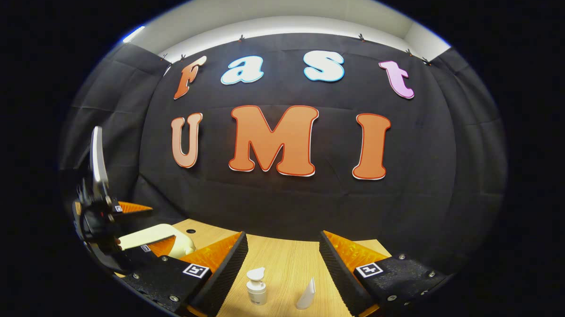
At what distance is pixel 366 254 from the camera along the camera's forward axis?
0.081 meters

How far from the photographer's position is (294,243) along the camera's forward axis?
0.616 meters

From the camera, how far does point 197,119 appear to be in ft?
2.103

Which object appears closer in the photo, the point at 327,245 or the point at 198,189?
the point at 327,245

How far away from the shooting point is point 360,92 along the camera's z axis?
0.536 m

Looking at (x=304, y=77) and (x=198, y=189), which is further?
(x=198, y=189)

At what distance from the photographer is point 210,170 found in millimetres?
650

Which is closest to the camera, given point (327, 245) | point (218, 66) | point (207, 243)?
point (327, 245)

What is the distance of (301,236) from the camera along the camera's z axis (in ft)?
2.070

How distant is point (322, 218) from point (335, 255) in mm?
567

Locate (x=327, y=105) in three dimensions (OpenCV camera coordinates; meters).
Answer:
(0.182, -0.247, 0.561)

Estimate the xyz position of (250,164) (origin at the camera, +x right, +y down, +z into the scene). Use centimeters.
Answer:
(-13.0, 2.6, 61.1)

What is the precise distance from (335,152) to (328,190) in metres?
0.172

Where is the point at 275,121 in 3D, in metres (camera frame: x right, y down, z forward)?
(-0.027, -0.170, 0.589)

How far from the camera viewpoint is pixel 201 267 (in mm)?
62

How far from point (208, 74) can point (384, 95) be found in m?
0.913

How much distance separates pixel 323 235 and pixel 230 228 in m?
0.723

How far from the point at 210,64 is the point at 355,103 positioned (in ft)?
2.717

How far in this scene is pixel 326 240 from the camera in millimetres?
117

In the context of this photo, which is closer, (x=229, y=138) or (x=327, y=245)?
(x=327, y=245)

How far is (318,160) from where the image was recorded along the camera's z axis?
57.3cm

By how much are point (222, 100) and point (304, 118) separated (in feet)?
1.302

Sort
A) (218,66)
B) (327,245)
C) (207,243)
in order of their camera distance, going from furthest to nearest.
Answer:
1. (218,66)
2. (207,243)
3. (327,245)
